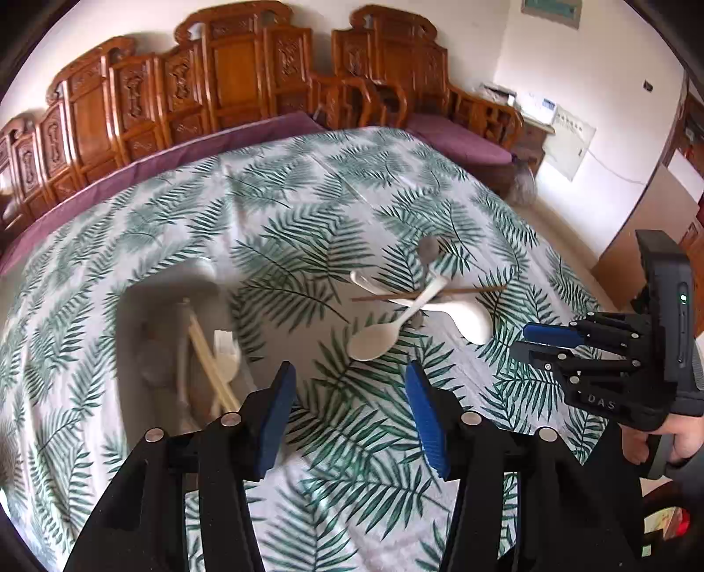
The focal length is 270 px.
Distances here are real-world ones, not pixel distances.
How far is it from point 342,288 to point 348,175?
0.265 meters

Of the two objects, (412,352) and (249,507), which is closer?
(249,507)

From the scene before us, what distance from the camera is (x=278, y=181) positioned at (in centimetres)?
42.9

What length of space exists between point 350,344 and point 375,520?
0.165 metres

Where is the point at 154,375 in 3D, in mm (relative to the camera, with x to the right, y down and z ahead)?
(-196, 75, 209)

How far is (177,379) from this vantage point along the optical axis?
0.214 m

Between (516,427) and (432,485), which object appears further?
(516,427)

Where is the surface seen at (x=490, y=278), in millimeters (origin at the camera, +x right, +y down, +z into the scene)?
(189, -28, 333)

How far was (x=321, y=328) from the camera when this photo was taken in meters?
0.268

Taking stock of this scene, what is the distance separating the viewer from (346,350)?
0.256 metres

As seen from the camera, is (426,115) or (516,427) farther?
(426,115)

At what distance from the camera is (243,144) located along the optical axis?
2.582ft

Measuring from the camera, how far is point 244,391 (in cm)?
22.1

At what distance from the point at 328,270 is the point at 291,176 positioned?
0.241 m

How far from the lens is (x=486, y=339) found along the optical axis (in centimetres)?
26.6

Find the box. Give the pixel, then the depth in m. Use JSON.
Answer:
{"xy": [132, 317], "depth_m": 0.219}

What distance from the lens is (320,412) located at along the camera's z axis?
0.714ft

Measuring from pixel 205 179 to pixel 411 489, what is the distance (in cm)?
57.2
